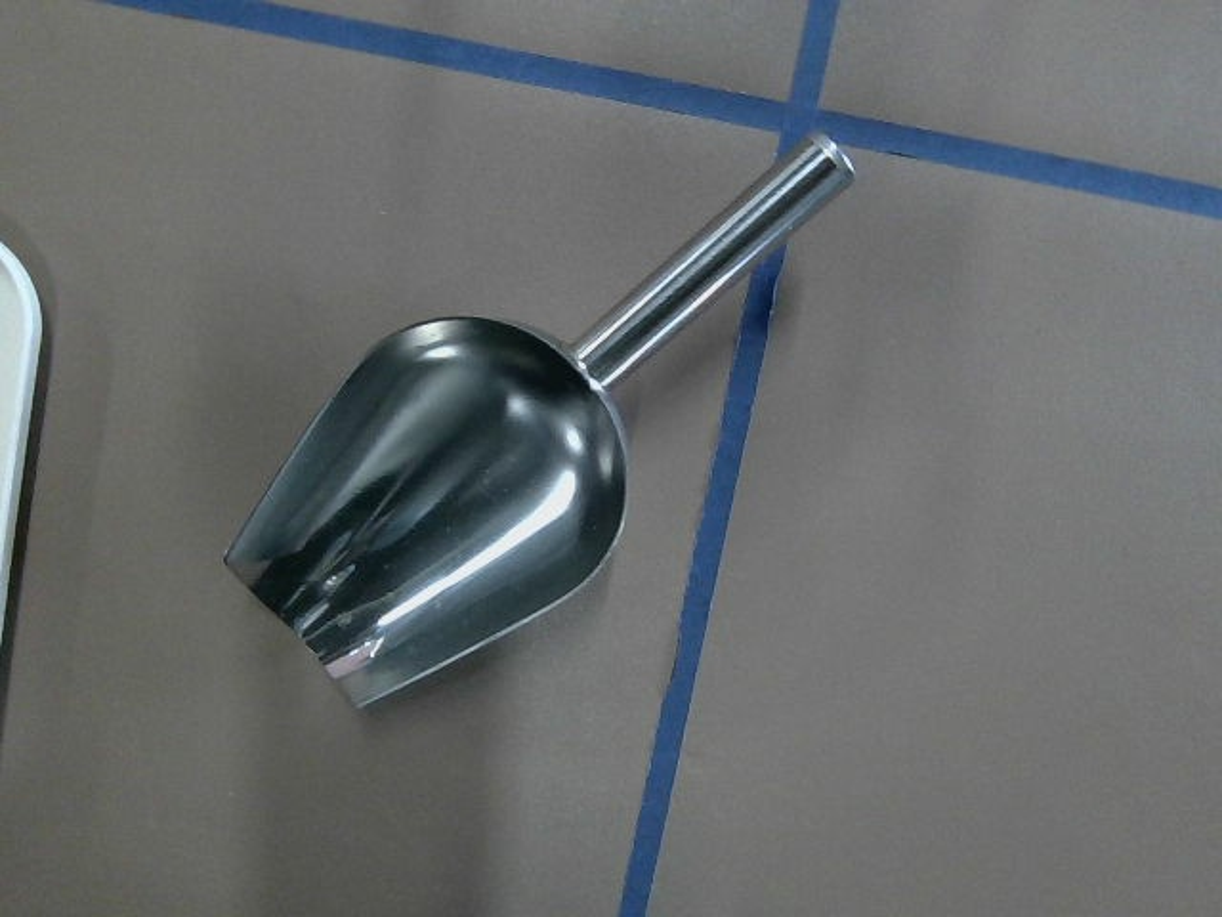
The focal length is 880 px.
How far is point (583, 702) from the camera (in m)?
0.32
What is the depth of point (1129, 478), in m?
0.31
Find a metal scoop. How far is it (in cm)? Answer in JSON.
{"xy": [449, 495], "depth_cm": 28.2}
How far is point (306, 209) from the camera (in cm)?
30.1
